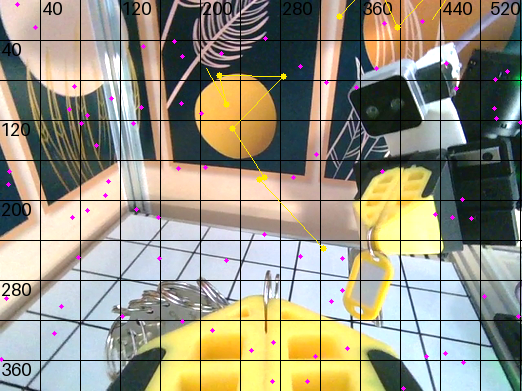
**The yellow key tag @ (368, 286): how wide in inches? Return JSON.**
{"value_in": 0.9}

